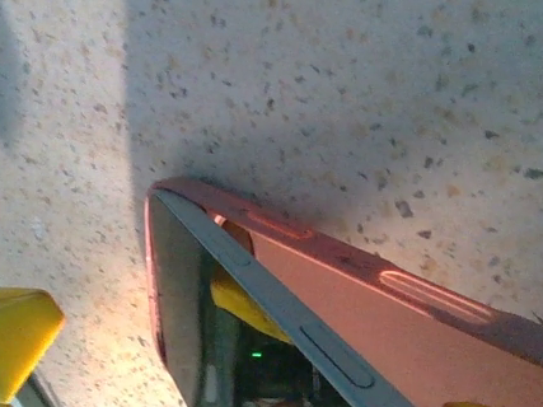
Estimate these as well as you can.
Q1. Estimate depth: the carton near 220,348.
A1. I can't spot any carton.

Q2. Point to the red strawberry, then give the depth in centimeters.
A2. No red strawberry in view, so I can't say.

